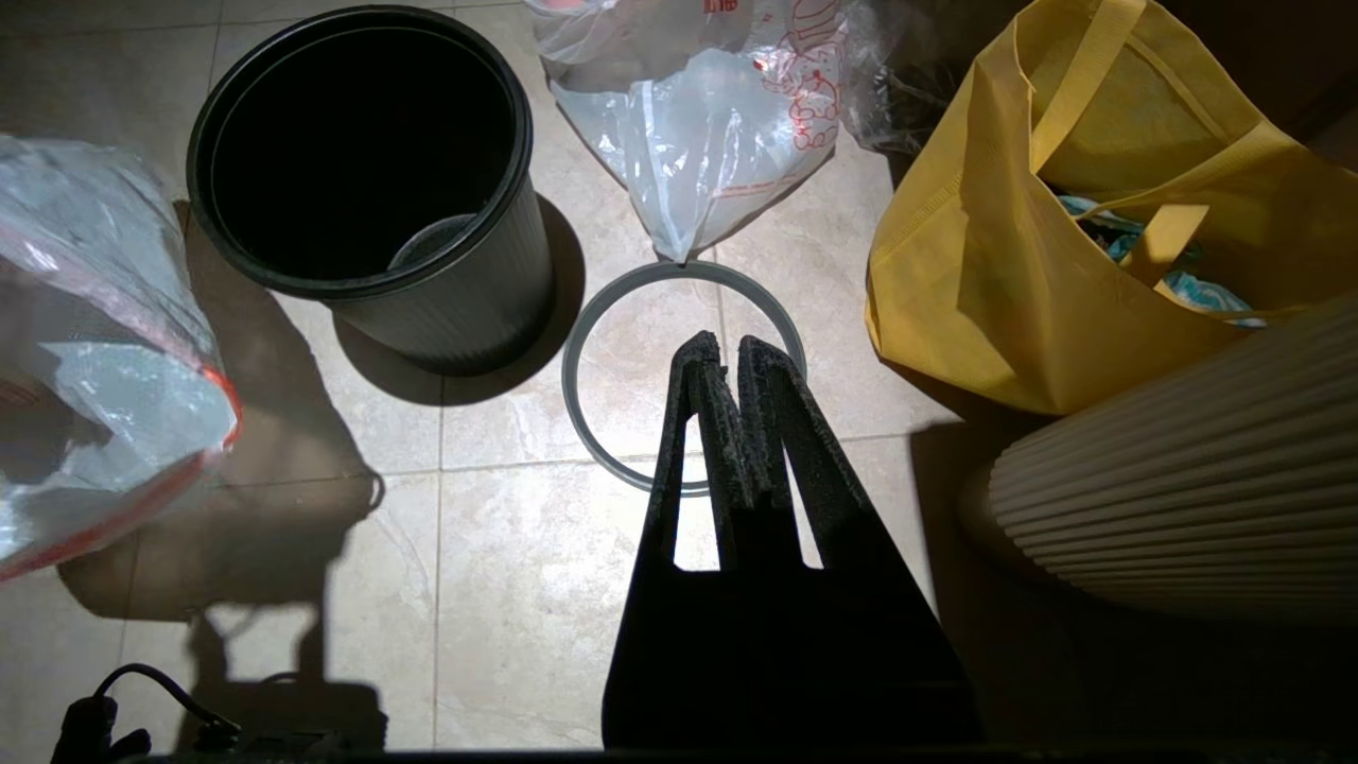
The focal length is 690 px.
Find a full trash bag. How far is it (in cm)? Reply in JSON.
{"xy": [701, 116], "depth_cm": 73.7}
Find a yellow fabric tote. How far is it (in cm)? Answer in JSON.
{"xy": [1009, 265], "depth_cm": 51.6}
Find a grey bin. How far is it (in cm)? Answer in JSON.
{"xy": [466, 285], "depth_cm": 58.2}
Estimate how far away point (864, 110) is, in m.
0.784
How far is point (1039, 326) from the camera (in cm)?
51.6
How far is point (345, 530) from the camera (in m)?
0.671
